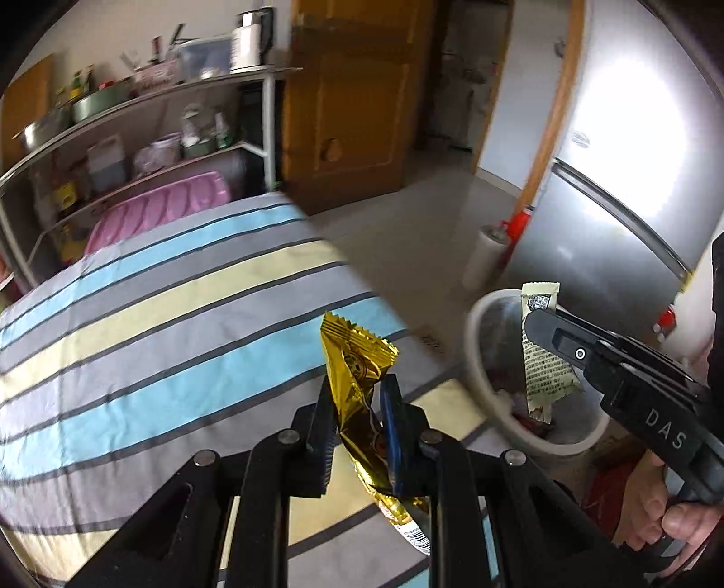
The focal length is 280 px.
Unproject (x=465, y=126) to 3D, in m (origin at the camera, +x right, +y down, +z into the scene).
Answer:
(1.393, -2.392, 2.844)

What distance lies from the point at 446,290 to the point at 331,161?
78.9 cm

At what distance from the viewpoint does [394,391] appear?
103 mm

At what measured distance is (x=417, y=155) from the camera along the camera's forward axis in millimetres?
2346

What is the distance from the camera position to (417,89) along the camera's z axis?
1.133 meters

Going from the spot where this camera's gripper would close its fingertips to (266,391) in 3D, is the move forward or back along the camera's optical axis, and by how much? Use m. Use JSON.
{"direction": "forward", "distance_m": 0.055}

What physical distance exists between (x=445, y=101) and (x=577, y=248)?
9.586ft

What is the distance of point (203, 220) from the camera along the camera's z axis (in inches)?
12.73

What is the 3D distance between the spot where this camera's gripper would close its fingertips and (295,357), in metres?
0.090

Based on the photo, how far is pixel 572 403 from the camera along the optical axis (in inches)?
12.03

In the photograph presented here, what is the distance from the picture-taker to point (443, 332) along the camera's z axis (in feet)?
3.025

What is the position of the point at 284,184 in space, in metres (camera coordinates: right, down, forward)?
(-0.322, -0.559, 1.109)

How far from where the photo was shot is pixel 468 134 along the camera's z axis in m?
2.886

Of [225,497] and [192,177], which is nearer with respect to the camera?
[225,497]

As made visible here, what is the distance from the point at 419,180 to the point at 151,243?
6.304 ft

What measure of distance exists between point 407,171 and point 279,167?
1.227 metres

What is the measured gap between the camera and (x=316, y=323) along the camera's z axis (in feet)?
0.760

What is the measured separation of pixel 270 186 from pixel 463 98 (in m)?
3.115

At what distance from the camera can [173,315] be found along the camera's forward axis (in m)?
0.219

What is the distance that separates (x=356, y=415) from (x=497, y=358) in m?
0.417

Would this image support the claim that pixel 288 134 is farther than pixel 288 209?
Yes

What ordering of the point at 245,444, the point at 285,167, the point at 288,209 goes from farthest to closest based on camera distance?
1. the point at 285,167
2. the point at 288,209
3. the point at 245,444

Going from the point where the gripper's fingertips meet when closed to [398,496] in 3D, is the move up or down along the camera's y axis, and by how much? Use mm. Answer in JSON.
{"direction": "down", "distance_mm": 18}

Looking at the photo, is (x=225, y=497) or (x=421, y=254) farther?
(x=421, y=254)

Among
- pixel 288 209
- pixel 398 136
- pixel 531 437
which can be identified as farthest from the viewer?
pixel 398 136

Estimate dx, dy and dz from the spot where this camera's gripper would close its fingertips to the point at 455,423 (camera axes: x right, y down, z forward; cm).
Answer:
(7.2, 4.7, 5.3)

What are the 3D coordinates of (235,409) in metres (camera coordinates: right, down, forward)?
(-0.085, 0.069, 0.173)
